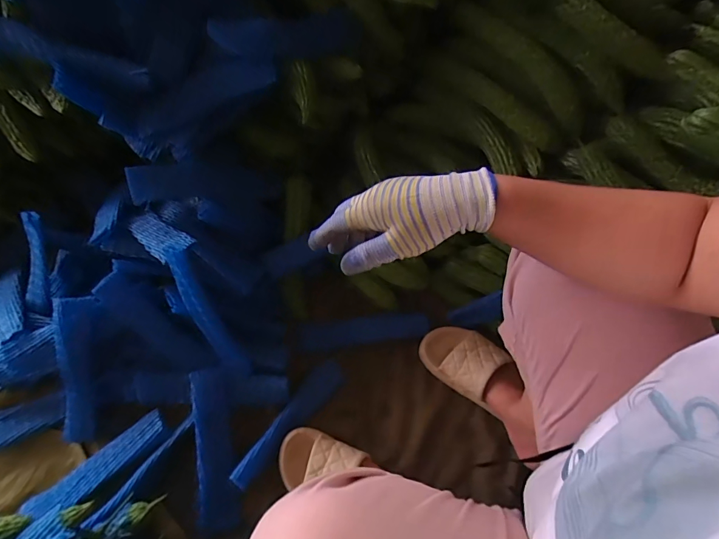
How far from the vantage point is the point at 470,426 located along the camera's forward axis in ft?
2.353

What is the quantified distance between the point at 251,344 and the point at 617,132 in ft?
2.159

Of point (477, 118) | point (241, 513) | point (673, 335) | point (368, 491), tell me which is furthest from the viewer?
point (477, 118)

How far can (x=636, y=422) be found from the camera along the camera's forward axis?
0.256 metres

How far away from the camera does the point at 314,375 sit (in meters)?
0.701

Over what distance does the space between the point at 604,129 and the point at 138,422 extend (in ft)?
2.821

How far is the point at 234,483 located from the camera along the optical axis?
0.628 metres

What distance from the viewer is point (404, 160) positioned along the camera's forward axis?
0.756 metres

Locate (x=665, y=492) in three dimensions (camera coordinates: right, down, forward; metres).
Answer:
(0.145, 0.105, 0.198)

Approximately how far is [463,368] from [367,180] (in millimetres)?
359

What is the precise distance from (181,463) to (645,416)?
618mm

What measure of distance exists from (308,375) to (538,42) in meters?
0.627

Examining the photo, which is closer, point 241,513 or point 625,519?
point 625,519

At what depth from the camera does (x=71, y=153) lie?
0.743m

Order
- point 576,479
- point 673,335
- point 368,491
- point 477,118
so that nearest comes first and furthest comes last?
point 576,479 < point 368,491 < point 673,335 < point 477,118

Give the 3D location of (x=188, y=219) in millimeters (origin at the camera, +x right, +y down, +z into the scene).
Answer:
(-273, -80, 667)

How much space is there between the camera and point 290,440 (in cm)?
66.1

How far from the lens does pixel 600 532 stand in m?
0.214

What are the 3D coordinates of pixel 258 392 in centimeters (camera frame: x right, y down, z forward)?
(-15.9, 19.5, 66.3)

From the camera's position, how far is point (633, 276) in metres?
0.338

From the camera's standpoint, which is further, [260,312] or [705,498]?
[260,312]

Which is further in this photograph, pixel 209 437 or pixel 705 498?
pixel 209 437

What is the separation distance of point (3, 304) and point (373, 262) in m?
0.657
